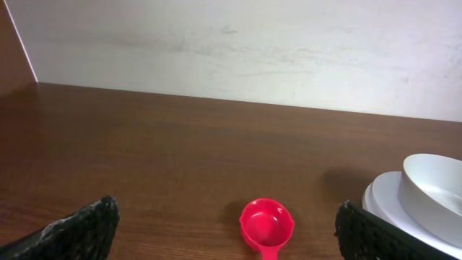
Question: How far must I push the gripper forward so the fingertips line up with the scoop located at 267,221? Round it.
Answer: 0.14 meters

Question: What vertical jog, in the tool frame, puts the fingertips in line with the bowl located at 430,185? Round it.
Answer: 0.13 meters down

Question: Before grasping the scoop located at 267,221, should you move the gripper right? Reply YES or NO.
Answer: YES

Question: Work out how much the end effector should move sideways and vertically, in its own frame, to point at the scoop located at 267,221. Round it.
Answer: 0.05 meters to the right, 0.16 meters down

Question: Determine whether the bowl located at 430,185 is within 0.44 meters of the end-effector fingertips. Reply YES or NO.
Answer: YES

